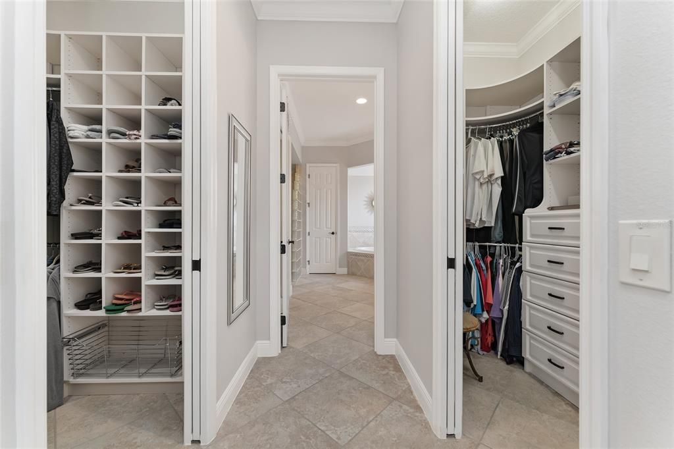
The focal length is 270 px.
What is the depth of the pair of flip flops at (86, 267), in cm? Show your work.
Endpoints: (73, 267), (101, 266)
Real size ≈ 19.2 cm
Apparent size = √((101 - 73)² + (267 - 266)²) = 28 px
Distance = focal length × real size / apparent size = 270 × 19.2 / 28 = 185.1 cm
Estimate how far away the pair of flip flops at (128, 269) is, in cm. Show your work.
Endpoints: (112, 270), (141, 270)
Real size ≈ 20.2 cm
Apparent size = 141 - 112 = 29 px
Distance = focal length × real size / apparent size = 270 × 20.2 / 29 = 188.1 cm
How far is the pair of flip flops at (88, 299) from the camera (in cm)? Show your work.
Endpoints: (74, 303), (102, 303)
Real size ≈ 18.5 cm
Apparent size = 102 - 74 = 28 px
Distance = focal length × real size / apparent size = 270 × 18.5 / 28 = 178.4 cm
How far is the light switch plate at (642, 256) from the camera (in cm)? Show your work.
Endpoints: (647, 219), (647, 288)
Real size ≈ 12.5 cm
Apparent size = 288 - 219 = 69 px
Distance = focal length × real size / apparent size = 270 × 12.5 / 69 = 48.9 cm
